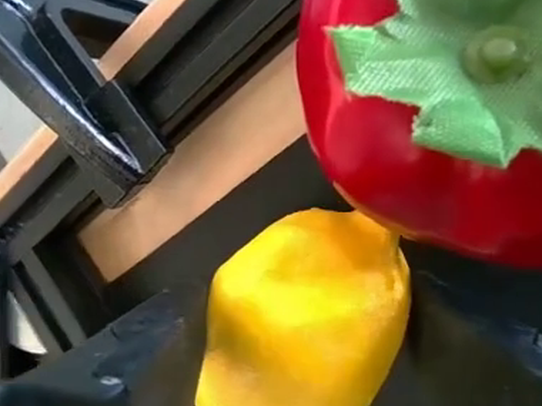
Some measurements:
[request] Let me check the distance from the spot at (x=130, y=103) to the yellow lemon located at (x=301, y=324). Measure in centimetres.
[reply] 7.1 cm
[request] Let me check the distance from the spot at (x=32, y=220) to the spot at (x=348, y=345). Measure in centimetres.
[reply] 11.0 cm
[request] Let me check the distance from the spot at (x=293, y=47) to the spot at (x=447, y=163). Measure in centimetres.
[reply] 7.4 cm
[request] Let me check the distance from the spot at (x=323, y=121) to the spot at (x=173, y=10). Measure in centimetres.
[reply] 8.0 cm
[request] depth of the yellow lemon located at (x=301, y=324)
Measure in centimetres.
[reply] 9.0 cm
